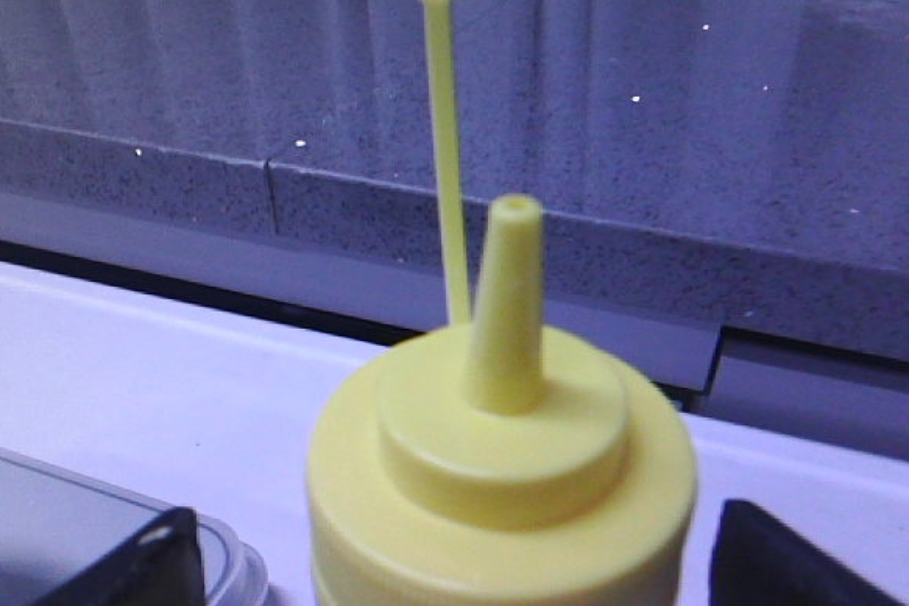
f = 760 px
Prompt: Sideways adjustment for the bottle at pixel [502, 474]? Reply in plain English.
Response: Roughly 3 mm to the right.

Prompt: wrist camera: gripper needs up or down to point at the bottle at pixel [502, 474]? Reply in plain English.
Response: That's a move up.

